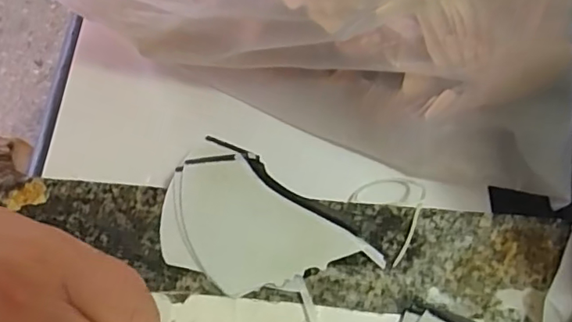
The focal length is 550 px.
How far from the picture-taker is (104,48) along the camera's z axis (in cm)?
35.0

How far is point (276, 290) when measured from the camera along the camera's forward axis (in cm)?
26.5

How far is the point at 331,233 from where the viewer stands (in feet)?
0.891

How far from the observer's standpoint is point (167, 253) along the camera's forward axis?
0.896ft

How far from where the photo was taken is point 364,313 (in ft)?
0.860

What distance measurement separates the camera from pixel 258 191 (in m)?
0.286

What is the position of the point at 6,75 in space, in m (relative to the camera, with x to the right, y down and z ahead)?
(-0.613, -0.188, 1.216)

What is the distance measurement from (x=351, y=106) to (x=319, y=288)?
0.107 metres

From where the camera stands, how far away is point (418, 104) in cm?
29.2

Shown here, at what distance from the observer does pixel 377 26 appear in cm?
27.1

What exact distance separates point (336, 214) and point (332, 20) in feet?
0.315

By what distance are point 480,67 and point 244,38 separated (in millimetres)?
122

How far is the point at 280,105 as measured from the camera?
0.339 metres

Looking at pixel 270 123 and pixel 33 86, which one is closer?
pixel 270 123

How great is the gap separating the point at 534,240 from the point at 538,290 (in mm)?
26

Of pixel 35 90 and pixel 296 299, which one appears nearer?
pixel 296 299

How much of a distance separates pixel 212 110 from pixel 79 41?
0.093 meters

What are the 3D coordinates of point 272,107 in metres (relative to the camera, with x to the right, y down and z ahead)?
(-0.008, -0.033, 0.341)

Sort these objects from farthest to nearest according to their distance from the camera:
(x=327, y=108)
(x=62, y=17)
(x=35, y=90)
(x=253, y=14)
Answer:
(x=62, y=17) → (x=35, y=90) → (x=327, y=108) → (x=253, y=14)

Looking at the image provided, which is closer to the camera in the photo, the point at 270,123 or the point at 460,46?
the point at 460,46

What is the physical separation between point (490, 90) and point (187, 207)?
17.1 cm

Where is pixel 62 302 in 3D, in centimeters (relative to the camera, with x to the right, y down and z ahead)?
(-8.4, 5.3, 20.8)

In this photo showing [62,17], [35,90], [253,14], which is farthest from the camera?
[62,17]
